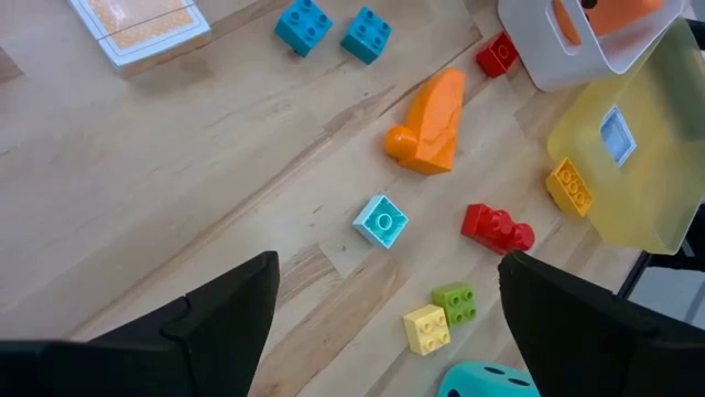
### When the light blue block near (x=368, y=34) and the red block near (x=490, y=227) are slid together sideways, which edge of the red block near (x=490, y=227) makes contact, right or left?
left

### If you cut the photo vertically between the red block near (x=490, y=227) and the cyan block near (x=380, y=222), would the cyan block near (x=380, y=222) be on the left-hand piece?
yes

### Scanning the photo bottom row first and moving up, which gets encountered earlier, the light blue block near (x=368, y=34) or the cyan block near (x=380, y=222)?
the cyan block

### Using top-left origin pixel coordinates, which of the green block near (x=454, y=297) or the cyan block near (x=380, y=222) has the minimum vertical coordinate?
the cyan block

